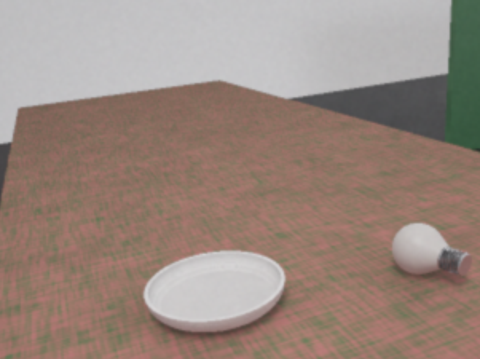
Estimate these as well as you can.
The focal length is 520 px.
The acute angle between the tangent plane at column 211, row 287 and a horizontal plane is 0 deg.
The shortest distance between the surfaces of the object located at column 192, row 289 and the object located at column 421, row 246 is 3.3 inches.
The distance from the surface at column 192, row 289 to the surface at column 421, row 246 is 6.7 inches.
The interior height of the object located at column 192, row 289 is 0.5 inches.
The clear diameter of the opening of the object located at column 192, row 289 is 3.7 inches.
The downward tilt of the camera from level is 17 deg.
